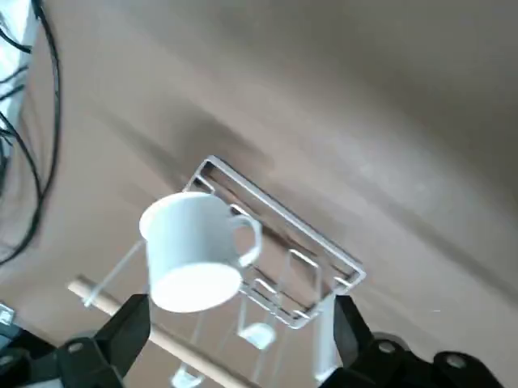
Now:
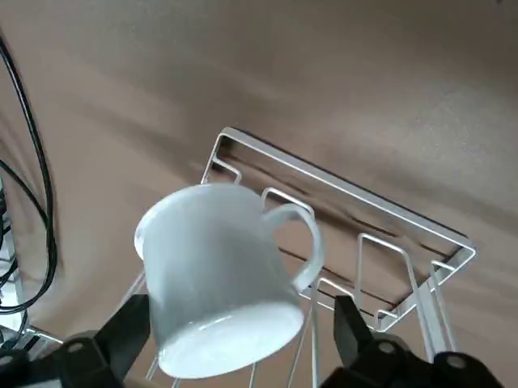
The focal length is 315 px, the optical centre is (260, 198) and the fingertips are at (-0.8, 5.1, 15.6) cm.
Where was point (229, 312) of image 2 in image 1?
[199, 263]
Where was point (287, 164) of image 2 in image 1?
[249, 190]
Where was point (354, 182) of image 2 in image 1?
[293, 211]
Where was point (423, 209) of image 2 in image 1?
[336, 240]
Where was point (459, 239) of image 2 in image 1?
[356, 265]
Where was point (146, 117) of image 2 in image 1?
[153, 135]
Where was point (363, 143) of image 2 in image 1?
[303, 186]
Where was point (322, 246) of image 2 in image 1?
[262, 249]
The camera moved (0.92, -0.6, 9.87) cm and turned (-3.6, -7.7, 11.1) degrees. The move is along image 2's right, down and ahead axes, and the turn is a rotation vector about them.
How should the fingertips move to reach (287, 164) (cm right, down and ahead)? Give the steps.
In image 1: (249, 190)
Lens distortion: small
With the camera's turn undone = (249, 190) rotated by (3.6, 7.7, -11.1) degrees = (288, 168)
Parallax in y = 168 − 164 = 4 px, too small to triangulate
Estimated depth ≈ 25.2 cm
Right of the camera = (x − centre x) × depth ÷ focal length = (287 − 260) × 25.2 ÷ 315 = 2.2 cm
Down from the camera = (y − centre y) × depth ÷ focal length = (164 − 198) × 25.2 ÷ 315 = -2.7 cm
Offset = (right, down, depth) − fingertips = (2.2, -2.7, 25.2) − (-0.8, 5.1, 15.6) = (3.0, -7.8, 9.6) cm
Between the fingers? no
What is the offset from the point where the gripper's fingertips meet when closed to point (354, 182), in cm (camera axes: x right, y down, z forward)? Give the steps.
In image 1: (293, 211)
Lens distortion: small
With the camera's turn undone = (293, 211) rotated by (3.6, 7.7, -11.1) degrees = (336, 180)
Parallax in x = 336 − 354 = -18 px
Pixels from centre = 336 − 260 = 76 px
Depth = (focal length × move right − pixels from centre × move ahead) ÷ parallax = (315 × 0.92 − 76 × 9.87) ÷ (-18) = (289.8 − 750.12) ÷ (-18) = -460.32 ÷ (-18) = 25.6 cm
Right of the camera = (x − centre x) × depth ÷ focal length = (354 − 260) × 25.6 ÷ 315 = 7.6 cm
Down from the camera = (y − centre y) × depth ÷ focal length = (182 − 198) × 25.6 ÷ 315 = -1.3 cm
Offset = (right, down, depth) − fingertips = (7.6, -1.3, 25.6) − (-0.8, 5.1, 15.6) = (8.4, -6.4, 10.0) cm
Between the fingers? no
